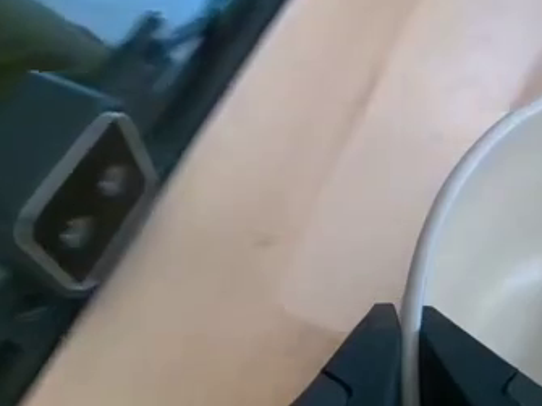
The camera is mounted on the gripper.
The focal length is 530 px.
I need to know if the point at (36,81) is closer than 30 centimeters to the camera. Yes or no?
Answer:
yes
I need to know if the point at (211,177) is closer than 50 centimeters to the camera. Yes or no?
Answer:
yes
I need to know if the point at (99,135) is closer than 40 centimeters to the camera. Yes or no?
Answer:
yes
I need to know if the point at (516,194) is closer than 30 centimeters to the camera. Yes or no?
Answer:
yes
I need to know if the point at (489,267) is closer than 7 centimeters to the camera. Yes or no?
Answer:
no
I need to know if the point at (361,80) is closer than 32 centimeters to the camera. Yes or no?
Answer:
yes
